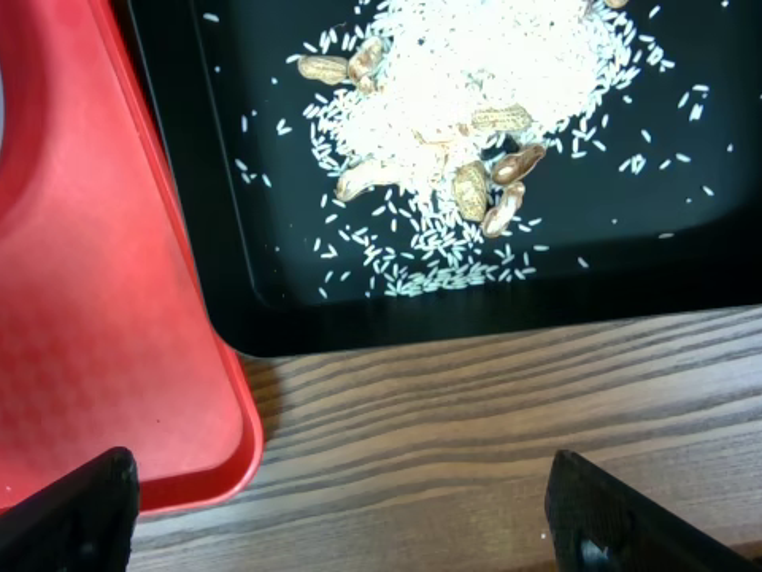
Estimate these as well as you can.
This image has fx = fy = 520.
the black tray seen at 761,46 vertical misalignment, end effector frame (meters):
up 0.073
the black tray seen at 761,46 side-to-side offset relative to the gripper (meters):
right 0.168
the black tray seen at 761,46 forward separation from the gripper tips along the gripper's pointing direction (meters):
0.156
